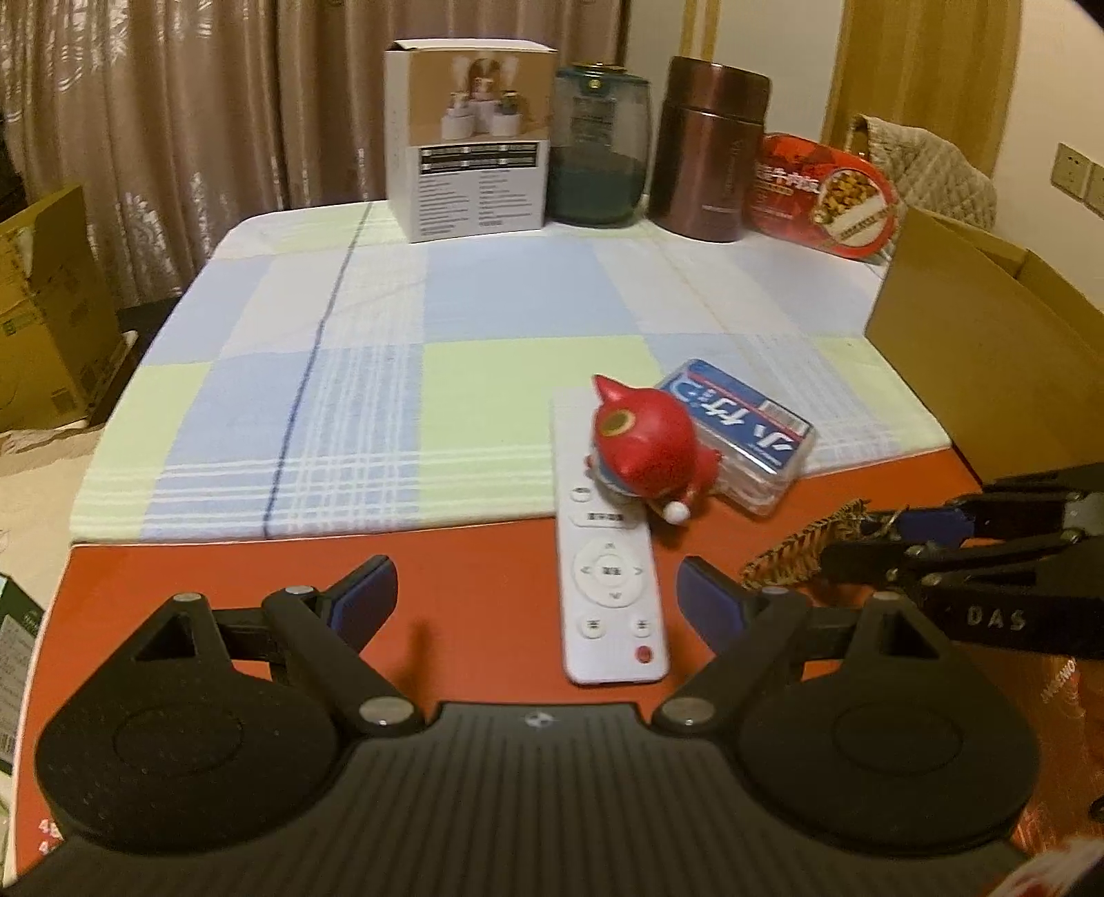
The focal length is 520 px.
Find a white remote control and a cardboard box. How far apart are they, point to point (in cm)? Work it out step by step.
White remote control: at (611, 618), depth ~ 18.1 cm
Cardboard box: at (469, 107), depth ~ 36.7 cm
Gap in the image plane ~ 35.5 cm
Depth gap = 36.7 - 18.1 = 18.6 cm
Distance = sqrt(gap in the image plane**2 + depth gap**2) = sqrt(35.5**2 + 18.6**2) = 40.1 cm
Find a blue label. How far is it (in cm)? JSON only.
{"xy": [722, 403], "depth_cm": 24.8}
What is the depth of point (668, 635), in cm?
18.9
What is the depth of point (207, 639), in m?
0.07
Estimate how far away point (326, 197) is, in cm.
115.7
